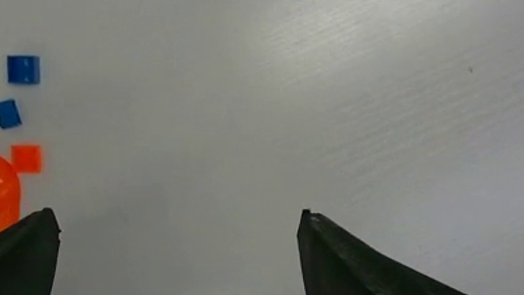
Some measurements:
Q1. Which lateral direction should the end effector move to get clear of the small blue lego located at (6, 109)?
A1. Right.

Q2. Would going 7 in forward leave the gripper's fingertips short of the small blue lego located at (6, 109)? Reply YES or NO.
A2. NO.

